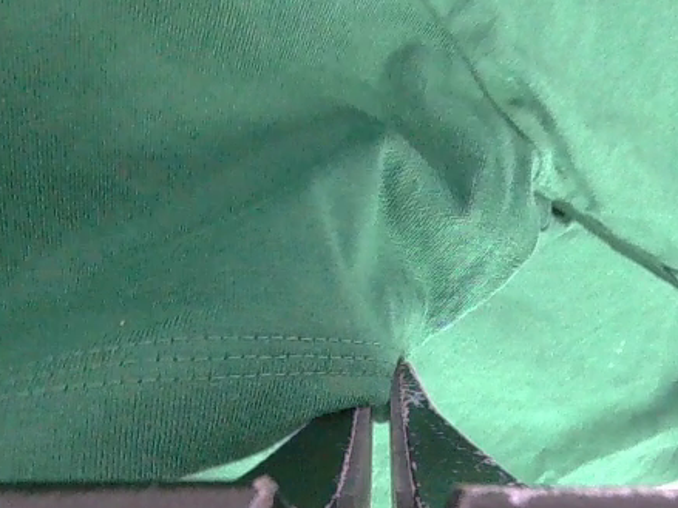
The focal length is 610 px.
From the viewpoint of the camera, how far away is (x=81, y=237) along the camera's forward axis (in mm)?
127

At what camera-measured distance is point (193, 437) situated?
0.108 metres

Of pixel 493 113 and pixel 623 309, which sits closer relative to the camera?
pixel 493 113

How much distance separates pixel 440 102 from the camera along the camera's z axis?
0.150 meters

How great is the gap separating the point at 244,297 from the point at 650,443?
0.276 meters

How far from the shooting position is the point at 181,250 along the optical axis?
130 millimetres

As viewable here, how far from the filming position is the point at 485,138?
155mm

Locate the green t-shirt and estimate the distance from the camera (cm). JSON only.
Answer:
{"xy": [201, 155], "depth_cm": 13.2}

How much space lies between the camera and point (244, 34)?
124mm

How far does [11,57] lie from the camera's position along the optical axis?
0.356 ft

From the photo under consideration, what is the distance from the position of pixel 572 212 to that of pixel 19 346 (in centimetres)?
15.9

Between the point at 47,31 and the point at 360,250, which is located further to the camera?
the point at 360,250

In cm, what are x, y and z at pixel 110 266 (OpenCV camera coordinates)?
(-4.7, 0.3, 12.8)

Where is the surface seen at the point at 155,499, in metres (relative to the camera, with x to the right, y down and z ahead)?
(-0.010, 0.014, 0.034)

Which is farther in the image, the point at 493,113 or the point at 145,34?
the point at 493,113

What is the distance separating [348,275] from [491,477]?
0.064m

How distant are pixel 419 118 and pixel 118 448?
0.099 m

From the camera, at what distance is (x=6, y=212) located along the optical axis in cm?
12.0
